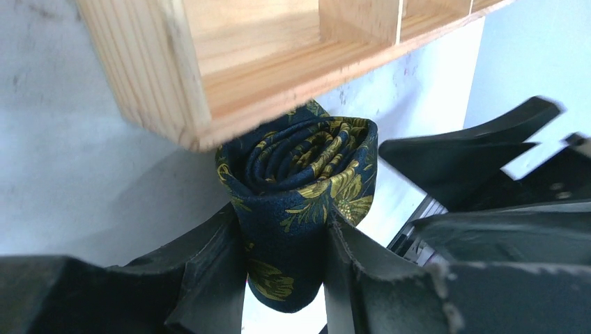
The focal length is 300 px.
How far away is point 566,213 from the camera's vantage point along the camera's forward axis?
0.419ft

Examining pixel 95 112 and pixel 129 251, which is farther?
pixel 129 251

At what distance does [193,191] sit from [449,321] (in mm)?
125

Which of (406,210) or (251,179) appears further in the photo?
(406,210)

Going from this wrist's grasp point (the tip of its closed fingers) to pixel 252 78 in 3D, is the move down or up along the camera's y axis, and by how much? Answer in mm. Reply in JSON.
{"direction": "up", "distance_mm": 51}

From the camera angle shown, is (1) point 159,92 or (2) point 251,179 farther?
(2) point 251,179

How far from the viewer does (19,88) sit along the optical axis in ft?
0.274

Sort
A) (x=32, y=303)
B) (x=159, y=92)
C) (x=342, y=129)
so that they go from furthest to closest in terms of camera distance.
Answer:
1. (x=342, y=129)
2. (x=159, y=92)
3. (x=32, y=303)

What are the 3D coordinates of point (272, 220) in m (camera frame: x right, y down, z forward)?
(-0.007, 0.016, 0.100)

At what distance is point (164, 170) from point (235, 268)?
5.1 centimetres

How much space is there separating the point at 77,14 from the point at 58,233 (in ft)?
0.232

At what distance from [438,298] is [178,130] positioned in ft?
0.229

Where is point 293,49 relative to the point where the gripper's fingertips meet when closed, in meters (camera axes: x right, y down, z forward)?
(0.005, -0.078, 0.002)

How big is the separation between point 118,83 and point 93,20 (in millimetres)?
18

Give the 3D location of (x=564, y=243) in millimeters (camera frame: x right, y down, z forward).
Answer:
(117, 32, 129)

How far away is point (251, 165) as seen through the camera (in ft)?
0.399

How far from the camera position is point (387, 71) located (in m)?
0.246

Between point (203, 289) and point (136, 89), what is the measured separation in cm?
5.8

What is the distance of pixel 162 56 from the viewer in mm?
67

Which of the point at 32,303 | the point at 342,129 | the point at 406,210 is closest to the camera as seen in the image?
the point at 32,303

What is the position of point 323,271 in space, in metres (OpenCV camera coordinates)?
(0.012, 0.041, 0.122)

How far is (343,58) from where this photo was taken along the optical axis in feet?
0.416

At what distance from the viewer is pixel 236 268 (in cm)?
10.8

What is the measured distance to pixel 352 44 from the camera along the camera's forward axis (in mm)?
148

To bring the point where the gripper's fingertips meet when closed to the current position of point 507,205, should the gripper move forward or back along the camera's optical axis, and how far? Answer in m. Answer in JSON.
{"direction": "forward", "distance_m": 0.044}

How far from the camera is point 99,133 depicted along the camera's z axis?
0.335ft

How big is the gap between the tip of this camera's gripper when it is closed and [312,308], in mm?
166
